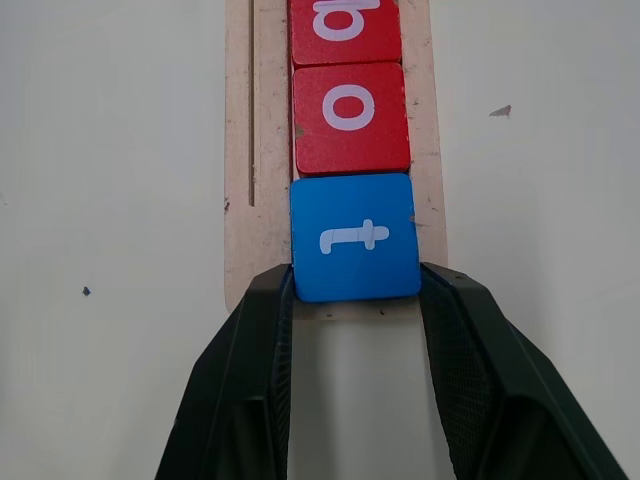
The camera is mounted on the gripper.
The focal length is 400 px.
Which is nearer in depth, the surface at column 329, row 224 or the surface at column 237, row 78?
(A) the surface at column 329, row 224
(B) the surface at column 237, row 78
A
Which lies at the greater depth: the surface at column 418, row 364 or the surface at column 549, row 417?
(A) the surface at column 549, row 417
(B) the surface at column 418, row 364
B
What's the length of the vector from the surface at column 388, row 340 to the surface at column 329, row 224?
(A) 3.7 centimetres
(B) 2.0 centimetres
A
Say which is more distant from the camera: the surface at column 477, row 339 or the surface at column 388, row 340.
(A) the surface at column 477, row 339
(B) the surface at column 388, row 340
B
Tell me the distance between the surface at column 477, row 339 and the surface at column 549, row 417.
1.5 centimetres
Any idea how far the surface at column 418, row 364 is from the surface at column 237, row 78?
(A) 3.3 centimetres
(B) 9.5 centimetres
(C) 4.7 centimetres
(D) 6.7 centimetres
B
